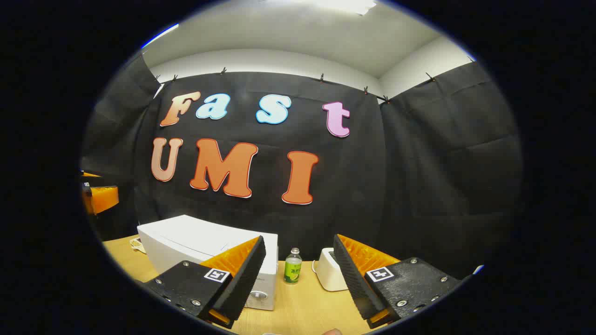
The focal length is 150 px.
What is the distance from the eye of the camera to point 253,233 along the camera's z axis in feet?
1.51

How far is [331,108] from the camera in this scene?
2.795ft

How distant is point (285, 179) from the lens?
29.36 inches

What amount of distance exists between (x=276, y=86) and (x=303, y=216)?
3.023ft

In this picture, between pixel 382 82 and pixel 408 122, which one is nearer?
pixel 408 122

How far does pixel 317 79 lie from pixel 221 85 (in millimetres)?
682

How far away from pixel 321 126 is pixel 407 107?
679 millimetres

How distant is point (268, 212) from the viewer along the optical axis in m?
0.71

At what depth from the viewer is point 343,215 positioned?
0.76 meters

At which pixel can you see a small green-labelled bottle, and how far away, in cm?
(293, 266), 43.0 cm

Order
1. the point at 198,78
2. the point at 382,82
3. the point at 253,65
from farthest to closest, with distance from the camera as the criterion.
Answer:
the point at 382,82 > the point at 253,65 > the point at 198,78

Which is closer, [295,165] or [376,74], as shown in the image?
[295,165]

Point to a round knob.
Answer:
[257, 295]

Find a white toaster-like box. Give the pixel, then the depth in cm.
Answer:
(328, 272), 41.0 cm

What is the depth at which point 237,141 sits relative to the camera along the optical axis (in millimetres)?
737

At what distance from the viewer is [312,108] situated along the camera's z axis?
33.17 inches

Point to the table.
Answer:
[298,307]

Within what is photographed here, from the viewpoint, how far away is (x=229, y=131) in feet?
2.42

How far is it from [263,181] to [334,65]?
5.038 ft

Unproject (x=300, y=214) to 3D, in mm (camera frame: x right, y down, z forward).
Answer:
(10, 251, 727)

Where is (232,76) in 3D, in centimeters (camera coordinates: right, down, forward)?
(-47.6, -77.3, 77.5)
